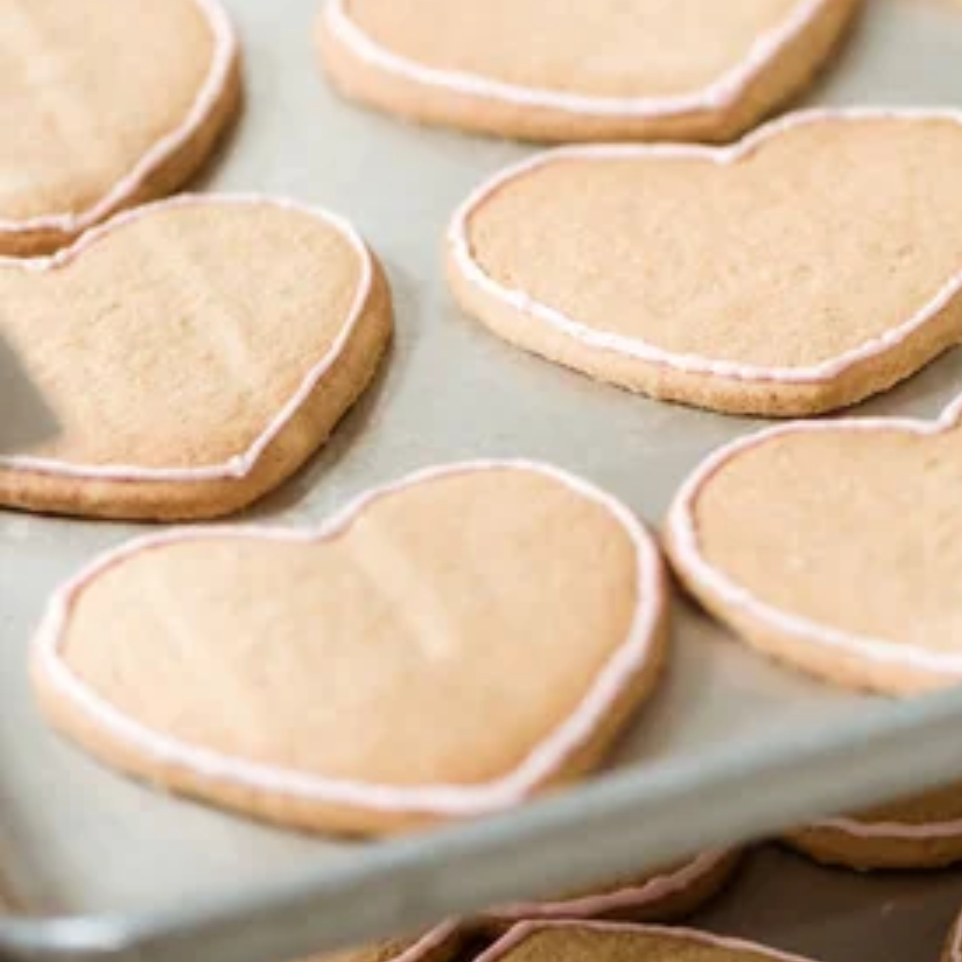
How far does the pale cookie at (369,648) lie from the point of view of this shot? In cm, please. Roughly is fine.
about 64 centimeters
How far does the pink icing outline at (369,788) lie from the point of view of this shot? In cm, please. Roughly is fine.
about 62 centimeters
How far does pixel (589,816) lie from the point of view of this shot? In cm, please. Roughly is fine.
about 58 centimeters
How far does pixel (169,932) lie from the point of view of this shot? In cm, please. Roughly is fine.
about 57 centimeters
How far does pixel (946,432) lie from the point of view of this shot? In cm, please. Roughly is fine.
about 68 centimeters
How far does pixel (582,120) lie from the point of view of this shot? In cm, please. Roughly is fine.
about 75 centimeters
